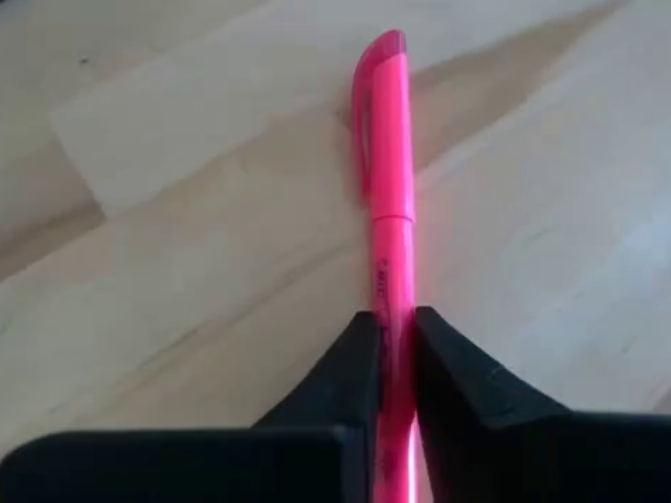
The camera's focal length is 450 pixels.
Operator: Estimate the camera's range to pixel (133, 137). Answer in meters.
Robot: Looks like 0.109 m.
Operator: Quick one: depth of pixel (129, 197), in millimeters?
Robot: Roughly 105 mm from the viewpoint.
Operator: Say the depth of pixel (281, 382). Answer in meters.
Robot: About 0.092 m.
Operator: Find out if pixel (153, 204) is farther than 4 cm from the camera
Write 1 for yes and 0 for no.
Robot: 1
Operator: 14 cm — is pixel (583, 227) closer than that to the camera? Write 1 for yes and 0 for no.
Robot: 1
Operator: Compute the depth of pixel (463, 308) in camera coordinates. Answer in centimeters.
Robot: Around 9.7 cm.
